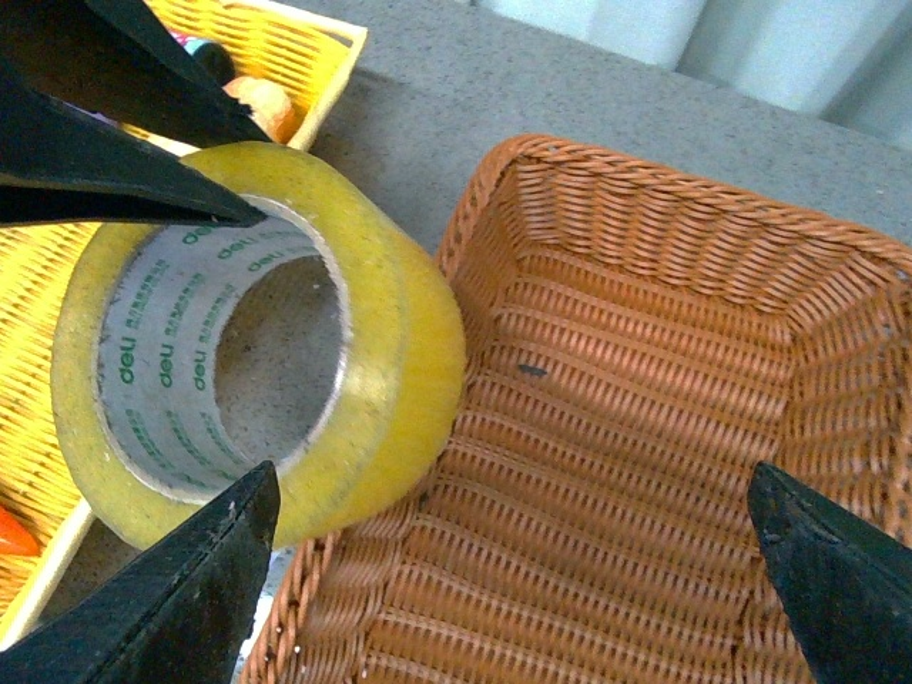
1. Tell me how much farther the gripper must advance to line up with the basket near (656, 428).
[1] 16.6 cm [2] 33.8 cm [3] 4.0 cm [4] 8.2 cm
1
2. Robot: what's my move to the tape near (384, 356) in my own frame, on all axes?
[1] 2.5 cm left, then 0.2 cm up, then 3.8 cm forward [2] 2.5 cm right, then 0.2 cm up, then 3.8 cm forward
1
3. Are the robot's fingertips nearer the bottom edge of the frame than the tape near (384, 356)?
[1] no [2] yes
2
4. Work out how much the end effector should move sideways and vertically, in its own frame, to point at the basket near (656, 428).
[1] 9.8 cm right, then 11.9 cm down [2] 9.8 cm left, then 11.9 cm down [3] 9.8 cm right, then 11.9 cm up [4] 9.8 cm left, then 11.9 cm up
1
